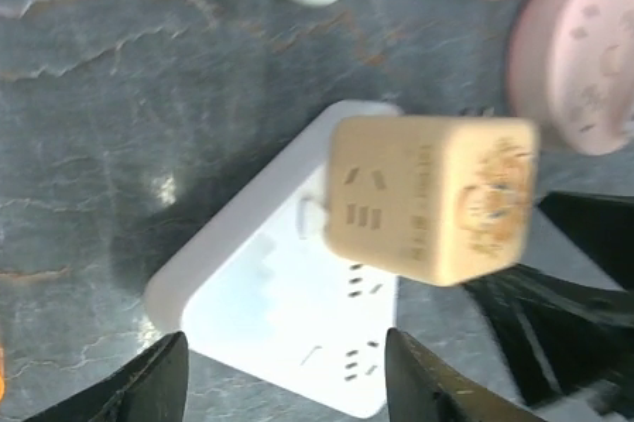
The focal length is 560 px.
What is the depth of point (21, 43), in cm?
19.3
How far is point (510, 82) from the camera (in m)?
0.299
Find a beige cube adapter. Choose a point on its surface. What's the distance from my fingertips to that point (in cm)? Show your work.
Where the fingertips would meet: at (285, 346), depth ≈ 14.9 cm
Beige cube adapter: at (429, 194), depth ≈ 18.0 cm
Ahead = object depth - fingertip depth = 18.0 - 14.9 = 3.1 cm
Right of the fingertips ≈ 4.6 cm
Down from the fingertips ≈ -4.6 cm
Straight-line distance = √(ahead² + right² + down²) = √(3.1² + 4.6² + (-4.6)²) = 7.2 cm
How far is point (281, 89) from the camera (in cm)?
24.2
